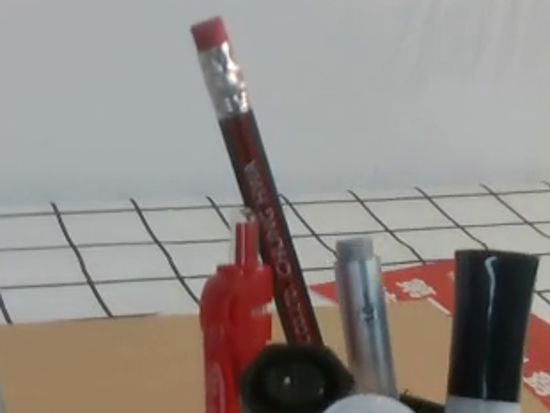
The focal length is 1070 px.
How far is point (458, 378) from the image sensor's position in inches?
7.60

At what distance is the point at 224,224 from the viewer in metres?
0.62

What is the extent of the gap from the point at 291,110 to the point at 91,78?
12.3 cm

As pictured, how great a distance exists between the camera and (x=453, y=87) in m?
0.67

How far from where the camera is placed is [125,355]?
1.398 feet

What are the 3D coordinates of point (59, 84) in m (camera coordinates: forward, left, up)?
(0.564, 0.113, 0.065)

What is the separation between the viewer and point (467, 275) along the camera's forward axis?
19.3 cm

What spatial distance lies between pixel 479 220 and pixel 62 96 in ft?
0.88

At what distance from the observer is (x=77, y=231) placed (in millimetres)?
581

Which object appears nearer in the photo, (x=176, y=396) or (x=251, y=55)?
(x=176, y=396)

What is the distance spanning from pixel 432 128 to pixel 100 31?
22.3cm

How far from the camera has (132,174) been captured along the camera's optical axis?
1.997 ft

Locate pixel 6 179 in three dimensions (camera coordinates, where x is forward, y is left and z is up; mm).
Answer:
(578, 146, 15)

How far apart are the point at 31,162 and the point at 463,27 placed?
261 mm

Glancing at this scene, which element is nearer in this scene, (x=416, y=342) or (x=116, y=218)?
(x=416, y=342)

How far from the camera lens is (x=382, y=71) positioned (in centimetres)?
64.3

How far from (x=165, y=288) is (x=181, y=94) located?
0.12 metres

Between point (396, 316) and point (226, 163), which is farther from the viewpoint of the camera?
point (226, 163)

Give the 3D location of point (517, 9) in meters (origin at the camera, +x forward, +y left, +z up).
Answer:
(0.659, -0.138, 0.113)

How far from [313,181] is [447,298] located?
15.5 centimetres

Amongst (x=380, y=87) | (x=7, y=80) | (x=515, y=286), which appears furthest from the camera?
(x=380, y=87)

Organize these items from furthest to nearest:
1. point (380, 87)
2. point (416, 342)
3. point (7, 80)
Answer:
point (380, 87) → point (7, 80) → point (416, 342)

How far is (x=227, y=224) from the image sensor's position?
2.030 feet
